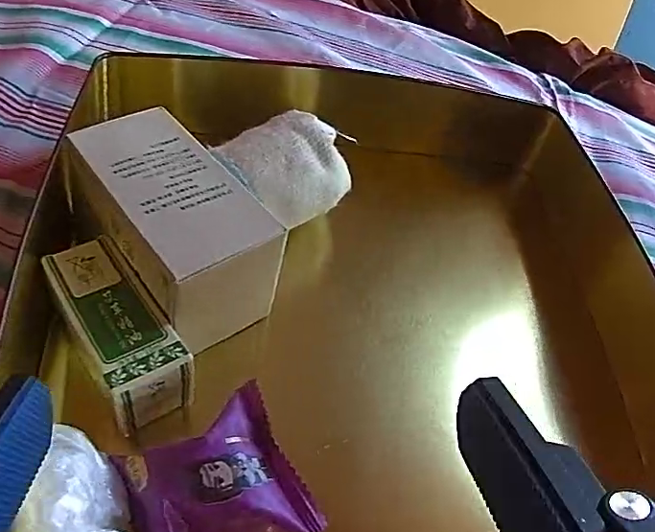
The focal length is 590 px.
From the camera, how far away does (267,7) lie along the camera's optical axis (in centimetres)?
45.0

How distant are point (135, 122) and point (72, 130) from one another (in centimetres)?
3.0

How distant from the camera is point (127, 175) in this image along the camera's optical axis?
0.220 metres

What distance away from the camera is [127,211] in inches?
8.13

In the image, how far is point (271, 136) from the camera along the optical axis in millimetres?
275

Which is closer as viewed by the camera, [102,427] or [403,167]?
[102,427]

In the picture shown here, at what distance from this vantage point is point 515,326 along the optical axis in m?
0.287

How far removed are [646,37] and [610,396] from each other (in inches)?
35.48

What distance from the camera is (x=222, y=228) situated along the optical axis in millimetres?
213

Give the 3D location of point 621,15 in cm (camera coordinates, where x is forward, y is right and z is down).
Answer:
(88.7, 53.9, -42.6)

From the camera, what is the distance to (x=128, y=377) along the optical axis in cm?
18.6

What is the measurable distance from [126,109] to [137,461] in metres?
0.205

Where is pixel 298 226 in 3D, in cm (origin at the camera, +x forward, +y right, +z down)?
(29.6, -1.4, -2.0)

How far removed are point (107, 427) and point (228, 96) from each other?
0.625 feet

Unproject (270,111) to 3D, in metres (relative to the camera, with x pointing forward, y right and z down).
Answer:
(0.323, -0.031, -0.087)

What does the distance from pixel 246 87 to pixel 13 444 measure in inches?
10.08

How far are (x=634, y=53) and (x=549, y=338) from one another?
885mm

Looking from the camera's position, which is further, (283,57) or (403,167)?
(283,57)

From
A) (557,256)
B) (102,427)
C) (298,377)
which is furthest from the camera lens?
(557,256)

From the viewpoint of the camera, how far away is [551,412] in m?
0.259

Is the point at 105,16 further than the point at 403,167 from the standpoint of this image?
Yes

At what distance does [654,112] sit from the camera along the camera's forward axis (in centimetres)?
50.7

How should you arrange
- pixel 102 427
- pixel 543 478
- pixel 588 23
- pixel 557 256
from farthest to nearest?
pixel 588 23 → pixel 557 256 → pixel 102 427 → pixel 543 478
